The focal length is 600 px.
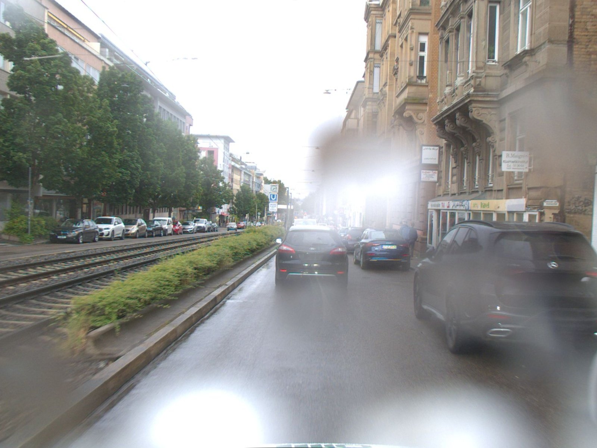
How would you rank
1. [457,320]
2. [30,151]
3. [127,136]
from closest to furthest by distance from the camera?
1. [457,320]
2. [30,151]
3. [127,136]

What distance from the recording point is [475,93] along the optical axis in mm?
18534

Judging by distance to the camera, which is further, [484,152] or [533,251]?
[484,152]

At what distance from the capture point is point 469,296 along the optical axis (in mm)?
7191

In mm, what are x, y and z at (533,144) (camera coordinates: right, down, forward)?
(6251, -2023, 16091)

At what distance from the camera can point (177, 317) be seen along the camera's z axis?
8039 millimetres

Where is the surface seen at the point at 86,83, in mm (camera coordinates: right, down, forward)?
(-15479, -9789, 43786)

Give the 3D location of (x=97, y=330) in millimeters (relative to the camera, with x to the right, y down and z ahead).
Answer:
(-2133, 1082, 6393)

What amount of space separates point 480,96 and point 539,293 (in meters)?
13.5

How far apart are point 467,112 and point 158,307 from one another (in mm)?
14703

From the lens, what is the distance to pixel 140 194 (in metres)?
58.5

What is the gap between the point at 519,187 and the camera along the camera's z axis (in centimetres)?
1684

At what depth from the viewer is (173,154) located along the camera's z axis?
6512 centimetres

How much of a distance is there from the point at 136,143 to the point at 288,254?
41440 millimetres

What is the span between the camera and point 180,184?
6572cm

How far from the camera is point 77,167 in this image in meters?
43.1

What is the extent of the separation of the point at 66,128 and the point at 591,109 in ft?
96.8

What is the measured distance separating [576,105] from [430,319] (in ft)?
28.4

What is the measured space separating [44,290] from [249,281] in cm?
452

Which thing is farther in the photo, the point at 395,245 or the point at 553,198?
the point at 395,245

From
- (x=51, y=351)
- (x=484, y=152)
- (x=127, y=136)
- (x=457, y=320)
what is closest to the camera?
(x=51, y=351)

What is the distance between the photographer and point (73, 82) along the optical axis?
119ft

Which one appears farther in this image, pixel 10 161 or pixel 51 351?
pixel 10 161
